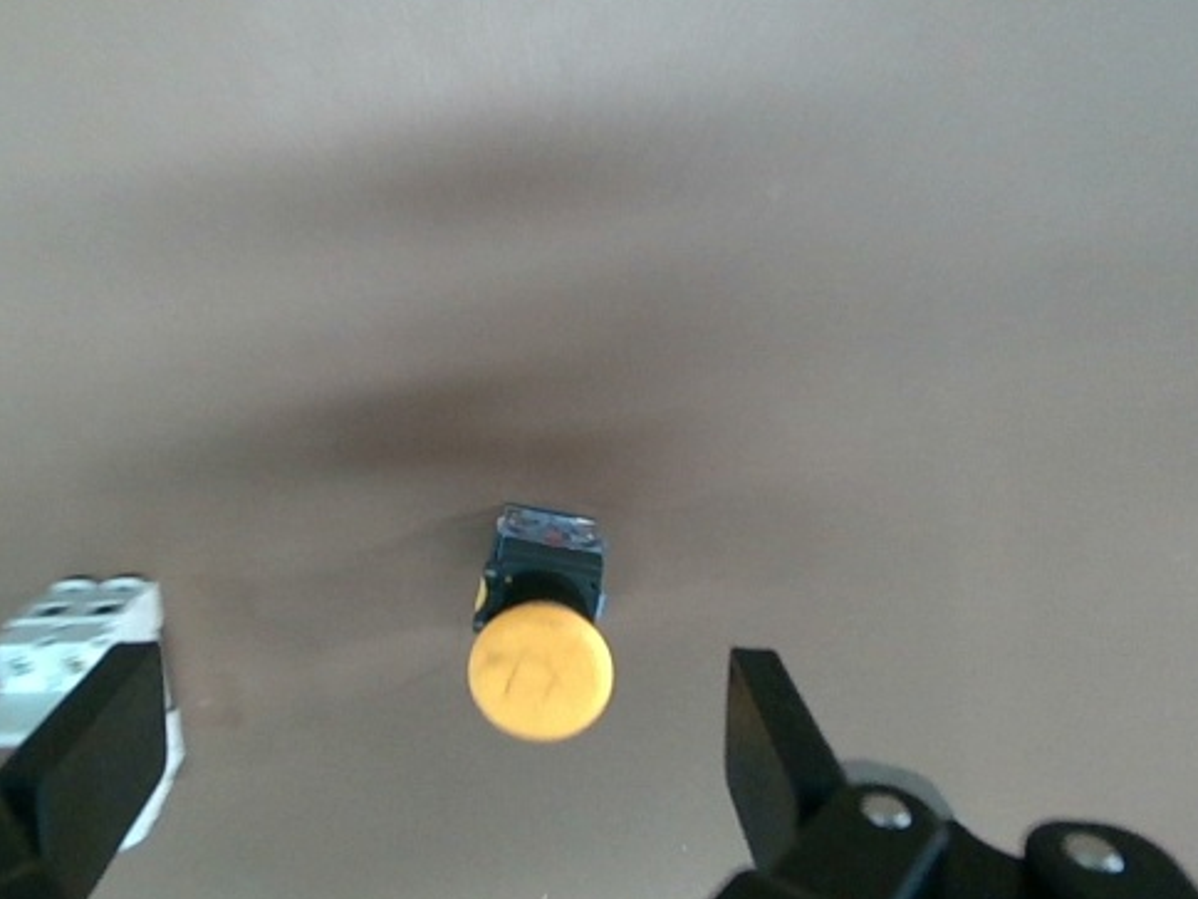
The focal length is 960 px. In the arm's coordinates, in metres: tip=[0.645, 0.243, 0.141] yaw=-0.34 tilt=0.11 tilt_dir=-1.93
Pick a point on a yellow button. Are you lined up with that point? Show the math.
Yellow button: pixel (540, 667)
Where the gripper would land: (481, 403)
Error right in the image ≈ 0.017 m
Error up in the image ≈ -0.048 m
Image right, in the arm's axes = (cos(yaw), sin(yaw)) = (cos(-0.34), sin(-0.34)) = (0.943, -0.333)
Image up, in the arm's axes = (-sin(yaw), cos(yaw)) = (0.333, 0.943)
Move = error right · image right + error up · image up = 0.017 · (0.943, -0.333) + (-0.048) · (0.333, 0.943) = (0.000, -0.051) m
New position = tip + move = (0.645, 0.243) + (0.000, -0.051) = (0.645, 0.192) m
Distance to move = √(0.000² + (-0.051)²) = 0.051 m
Lined up (within 0.02 m)? 0.051 ≥ 0.02, so no
